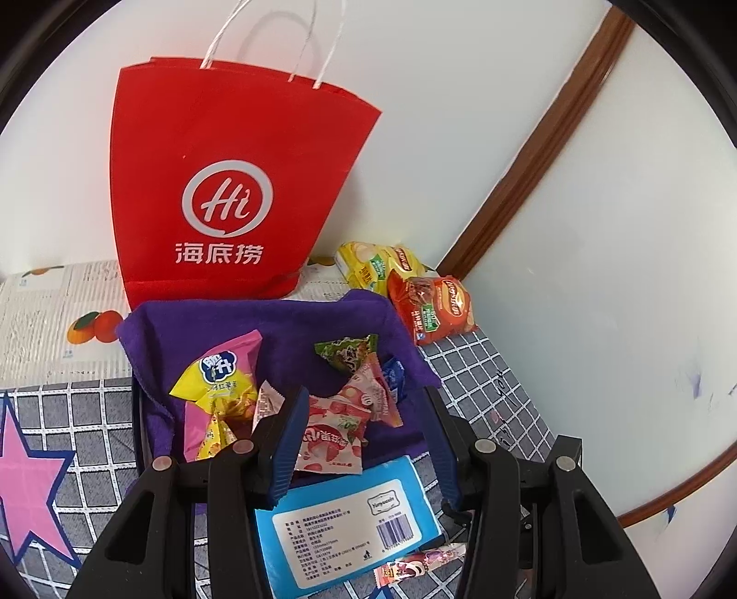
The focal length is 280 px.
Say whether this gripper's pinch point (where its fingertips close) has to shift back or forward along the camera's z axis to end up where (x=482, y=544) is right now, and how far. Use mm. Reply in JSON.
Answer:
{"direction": "back", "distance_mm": 90}

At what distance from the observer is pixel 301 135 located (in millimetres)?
192

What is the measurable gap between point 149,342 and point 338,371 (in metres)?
0.219

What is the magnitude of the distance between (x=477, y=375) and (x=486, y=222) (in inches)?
14.95

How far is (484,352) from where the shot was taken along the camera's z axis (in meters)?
0.509

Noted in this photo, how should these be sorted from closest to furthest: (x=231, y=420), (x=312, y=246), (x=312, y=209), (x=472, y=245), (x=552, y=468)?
(x=552, y=468) < (x=231, y=420) < (x=312, y=209) < (x=312, y=246) < (x=472, y=245)

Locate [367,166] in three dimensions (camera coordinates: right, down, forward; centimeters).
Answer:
(0.6, -23.7, 38.8)

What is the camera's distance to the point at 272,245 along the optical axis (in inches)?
11.12

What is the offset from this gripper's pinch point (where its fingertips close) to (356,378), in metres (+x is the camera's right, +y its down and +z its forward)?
(-0.006, 0.022, 0.143)

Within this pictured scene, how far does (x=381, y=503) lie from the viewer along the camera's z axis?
0.637 ft

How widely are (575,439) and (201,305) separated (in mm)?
427

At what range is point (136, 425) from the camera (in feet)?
0.548

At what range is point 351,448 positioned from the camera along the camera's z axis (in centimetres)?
23.0

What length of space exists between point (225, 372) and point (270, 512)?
0.373ft

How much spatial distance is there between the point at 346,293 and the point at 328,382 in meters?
0.176

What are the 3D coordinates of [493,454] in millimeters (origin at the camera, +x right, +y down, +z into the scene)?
(38, 40, 70)

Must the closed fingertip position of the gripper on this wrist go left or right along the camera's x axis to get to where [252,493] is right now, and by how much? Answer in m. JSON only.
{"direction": "left", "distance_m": 0.030}

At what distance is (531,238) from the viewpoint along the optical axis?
1.822 ft

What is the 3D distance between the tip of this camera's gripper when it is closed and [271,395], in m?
0.128

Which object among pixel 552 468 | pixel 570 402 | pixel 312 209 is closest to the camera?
pixel 552 468

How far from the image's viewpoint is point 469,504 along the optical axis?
2.50 inches

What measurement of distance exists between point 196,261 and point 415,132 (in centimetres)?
36.4

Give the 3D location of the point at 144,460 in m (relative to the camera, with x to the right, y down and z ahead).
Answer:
(-0.175, 0.113, 0.153)

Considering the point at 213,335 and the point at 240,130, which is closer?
the point at 240,130

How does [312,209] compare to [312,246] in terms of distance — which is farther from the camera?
[312,246]

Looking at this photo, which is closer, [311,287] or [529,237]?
[311,287]

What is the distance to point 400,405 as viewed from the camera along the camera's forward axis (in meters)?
0.344
